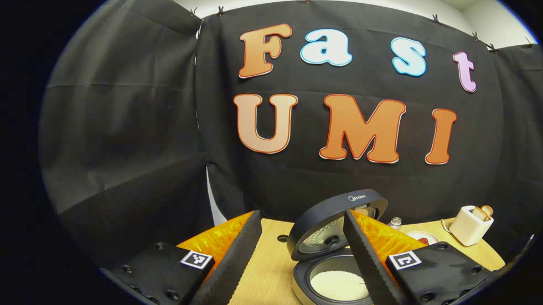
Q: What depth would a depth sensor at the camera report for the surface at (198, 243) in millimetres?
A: 99 millimetres from the camera.
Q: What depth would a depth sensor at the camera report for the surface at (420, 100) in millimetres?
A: 534 millimetres from the camera.
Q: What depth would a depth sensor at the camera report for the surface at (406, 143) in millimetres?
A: 600 millimetres from the camera.
